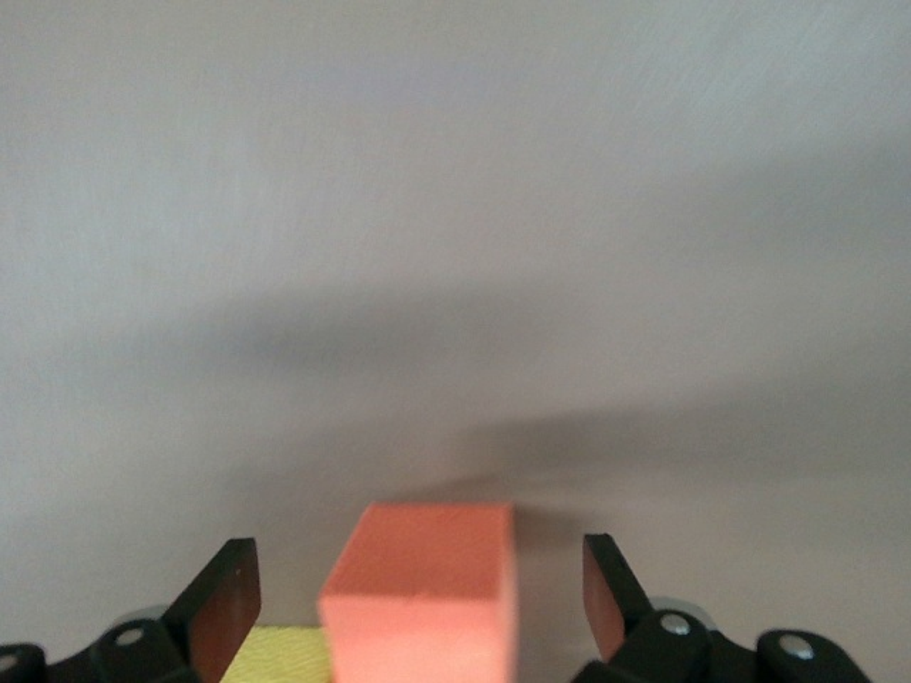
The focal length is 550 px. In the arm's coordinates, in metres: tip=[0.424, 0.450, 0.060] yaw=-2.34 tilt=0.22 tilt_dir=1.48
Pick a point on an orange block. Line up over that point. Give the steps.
Orange block: at (419, 591)
Where the gripper would land: (456, 453)
Error right in the image: about -0.003 m
Error up in the image: about -0.021 m
Image right, in the arm's axes = (cos(yaw), sin(yaw)) = (cos(-2.34), sin(-2.34)) = (-0.696, -0.718)
Image up, in the arm's axes = (-sin(yaw), cos(yaw)) = (0.718, -0.696)
Move = error right * image right + error up * image up = -0.003 * (-0.696, -0.718) + (-0.021) * (0.718, -0.696) = (-0.013, 0.017) m
Goal = tip + move = (0.424, 0.450) + (-0.013, 0.017) = (0.411, 0.467) m
Length of the move = sqrt((-0.013)^2 + 0.017^2) = 0.021 m
Lined up already (within 0.02 m)? 0.021 >= 0.02, so no
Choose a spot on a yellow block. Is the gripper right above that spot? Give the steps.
Yellow block: at (276, 653)
Where the gripper would land: (456, 453)
Error right in the image: about -0.080 m
Error up in the image: about -0.096 m
Image right, in the arm's axes = (cos(yaw), sin(yaw)) = (cos(-2.34), sin(-2.34)) = (-0.696, -0.718)
Image up, in the arm's axes = (-sin(yaw), cos(yaw)) = (0.718, -0.696)
Move = error right * image right + error up * image up = -0.080 * (-0.696, -0.718) + (-0.096) * (0.718, -0.696) = (-0.013, 0.124) m
Goal = tip + move = (0.424, 0.450) + (-0.013, 0.124) = (0.411, 0.574) m
Length of the move = sqrt((-0.013)^2 + 0.124^2) = 0.125 m
Lined up (within 0.02 m)? 0.125 >= 0.02, so no
